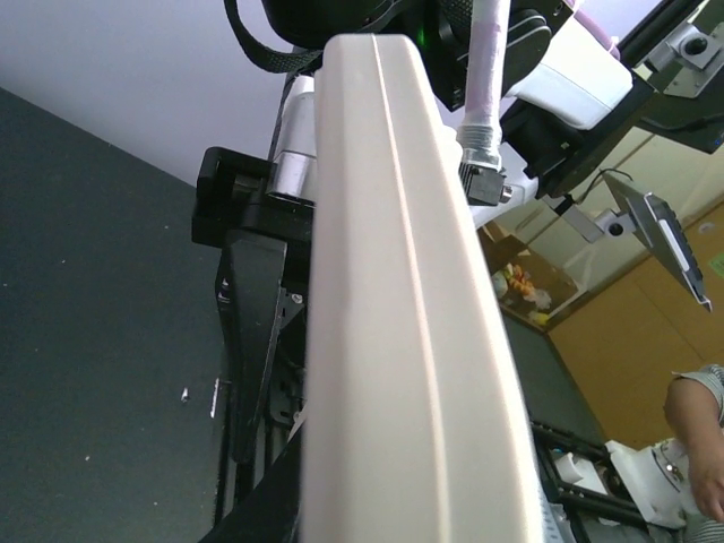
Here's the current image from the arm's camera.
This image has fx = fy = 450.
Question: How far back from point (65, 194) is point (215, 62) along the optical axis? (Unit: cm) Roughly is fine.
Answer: 13 cm

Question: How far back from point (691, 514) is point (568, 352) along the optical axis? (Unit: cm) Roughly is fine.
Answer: 277 cm

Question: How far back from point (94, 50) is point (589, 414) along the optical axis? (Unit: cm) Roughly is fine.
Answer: 271 cm

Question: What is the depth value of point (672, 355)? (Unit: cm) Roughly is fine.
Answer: 302 cm

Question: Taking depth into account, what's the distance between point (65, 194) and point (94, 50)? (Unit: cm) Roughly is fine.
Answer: 23 cm

